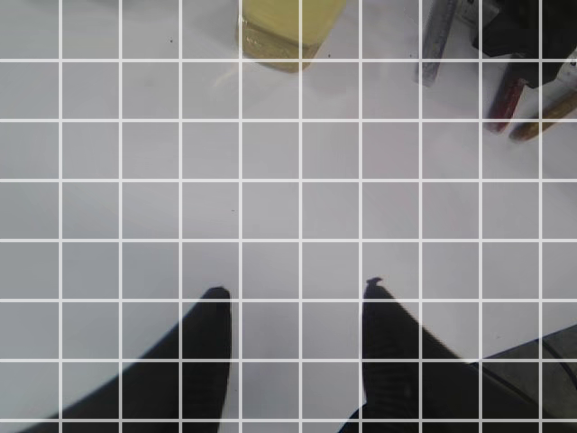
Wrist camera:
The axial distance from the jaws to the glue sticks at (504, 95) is 0.262 m.
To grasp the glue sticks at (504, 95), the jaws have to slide right.
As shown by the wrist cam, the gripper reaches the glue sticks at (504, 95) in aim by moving up.
